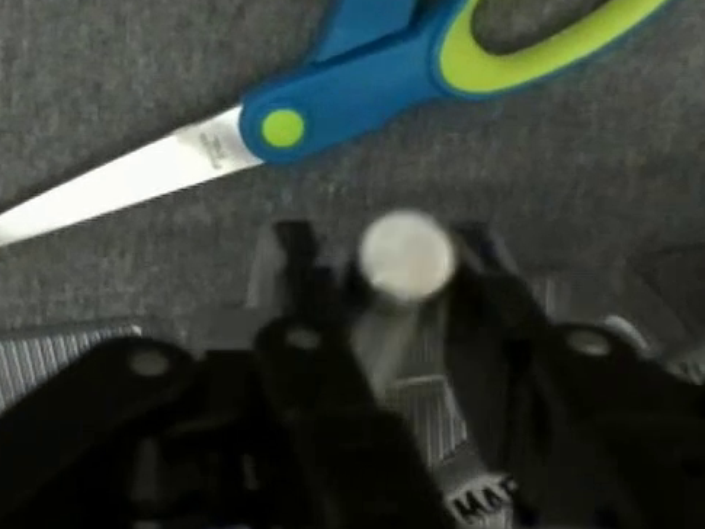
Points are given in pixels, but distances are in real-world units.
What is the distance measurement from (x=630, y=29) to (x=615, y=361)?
5.48 inches

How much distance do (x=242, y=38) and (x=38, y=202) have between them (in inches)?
2.58

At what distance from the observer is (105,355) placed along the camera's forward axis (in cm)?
11.9

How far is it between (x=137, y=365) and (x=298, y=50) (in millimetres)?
149

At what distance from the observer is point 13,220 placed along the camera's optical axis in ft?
0.85

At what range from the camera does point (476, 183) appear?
278 millimetres

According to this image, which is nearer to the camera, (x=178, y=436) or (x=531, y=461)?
(x=178, y=436)

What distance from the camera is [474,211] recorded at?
0.28m

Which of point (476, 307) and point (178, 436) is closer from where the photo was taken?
point (178, 436)

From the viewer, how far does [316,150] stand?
0.837ft

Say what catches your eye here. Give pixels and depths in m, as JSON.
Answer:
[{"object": "white-ended marker", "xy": [410, 257], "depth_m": 0.161}]

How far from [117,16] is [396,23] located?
0.06m

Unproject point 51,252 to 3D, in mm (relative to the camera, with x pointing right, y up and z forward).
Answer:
(-78, 3, 270)

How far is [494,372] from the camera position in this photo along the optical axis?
0.15m

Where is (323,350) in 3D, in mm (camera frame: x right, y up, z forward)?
(-4, -10, 128)

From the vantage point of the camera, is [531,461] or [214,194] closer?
[531,461]

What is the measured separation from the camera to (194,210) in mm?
269

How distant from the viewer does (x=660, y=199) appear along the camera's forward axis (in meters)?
0.29
